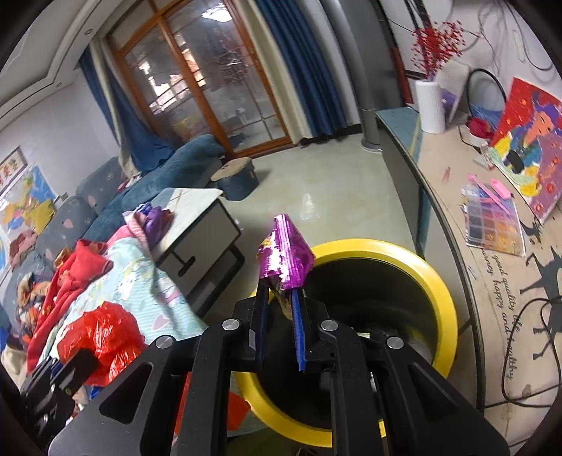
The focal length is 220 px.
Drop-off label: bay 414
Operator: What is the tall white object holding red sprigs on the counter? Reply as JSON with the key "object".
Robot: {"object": "vase"}
Operator: Using depth, how far is the purple snack wrapper seen at (285, 259) from pixel (253, 333)?
Robot: That's roughly 44 mm.
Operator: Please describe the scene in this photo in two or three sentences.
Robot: A black gripper holds a shiny purple item over a round, dark container with a yellow rim. On the left is a surface covered with a light patterned cloth and some red items, and on the right is a counter with a vase on it. Large wood-framed windows with blue curtains are in the background.
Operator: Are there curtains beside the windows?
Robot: Yes, there are blue curtains beside the windows.
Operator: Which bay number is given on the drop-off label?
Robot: Bay 414
